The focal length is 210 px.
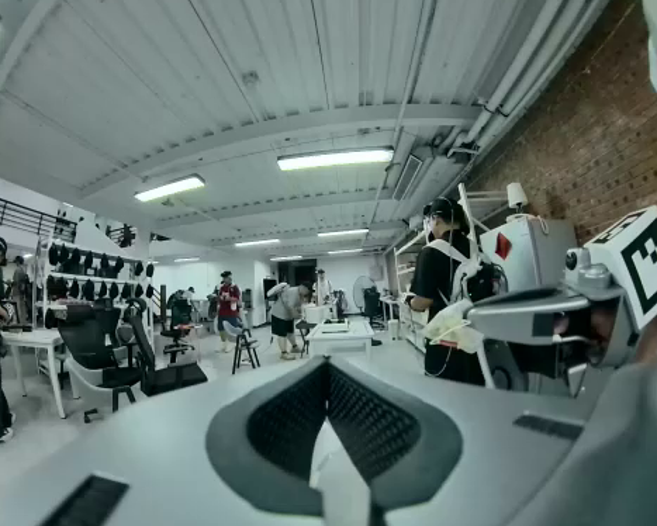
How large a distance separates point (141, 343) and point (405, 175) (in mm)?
3429

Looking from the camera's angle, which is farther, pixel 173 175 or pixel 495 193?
pixel 173 175

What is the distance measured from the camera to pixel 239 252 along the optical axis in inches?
188.98

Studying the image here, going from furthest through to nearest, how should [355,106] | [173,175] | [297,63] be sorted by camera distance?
[173,175], [355,106], [297,63]

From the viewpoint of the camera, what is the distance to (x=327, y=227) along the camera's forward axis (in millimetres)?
4804

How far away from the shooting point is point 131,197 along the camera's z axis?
280.0 centimetres

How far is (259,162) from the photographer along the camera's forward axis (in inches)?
99.79

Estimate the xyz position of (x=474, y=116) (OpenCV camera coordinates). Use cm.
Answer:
(148.5, -144.9, 161.7)

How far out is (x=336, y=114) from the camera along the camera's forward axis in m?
1.75

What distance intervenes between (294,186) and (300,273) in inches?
82.81

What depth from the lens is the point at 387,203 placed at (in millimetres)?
4005

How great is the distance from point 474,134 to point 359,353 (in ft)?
7.68

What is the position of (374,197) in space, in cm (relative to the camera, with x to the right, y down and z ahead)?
(82.2, -114.7, 358.7)

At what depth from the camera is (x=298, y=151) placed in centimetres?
239.5

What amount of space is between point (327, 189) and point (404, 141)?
1.56 meters

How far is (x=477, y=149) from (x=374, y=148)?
1133mm

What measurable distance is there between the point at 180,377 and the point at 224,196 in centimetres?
296.1

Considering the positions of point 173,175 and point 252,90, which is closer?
point 252,90

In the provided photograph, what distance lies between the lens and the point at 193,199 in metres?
3.30

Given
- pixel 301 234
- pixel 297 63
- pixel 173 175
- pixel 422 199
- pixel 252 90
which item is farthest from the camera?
pixel 301 234

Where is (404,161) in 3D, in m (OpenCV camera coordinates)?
(1.080, -1.427, 2.716)

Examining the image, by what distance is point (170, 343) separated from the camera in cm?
378.0

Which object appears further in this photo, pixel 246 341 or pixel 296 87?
pixel 246 341
